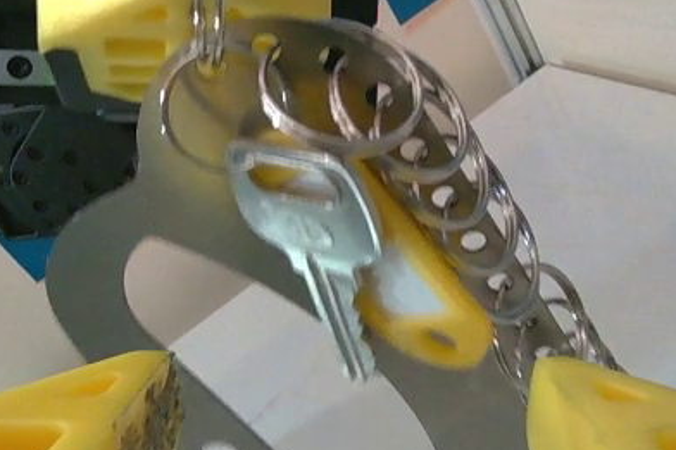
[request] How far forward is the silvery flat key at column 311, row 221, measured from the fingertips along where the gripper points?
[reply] 1.2 centimeters
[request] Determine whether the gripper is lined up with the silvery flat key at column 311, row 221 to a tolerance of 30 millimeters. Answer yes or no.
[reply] yes
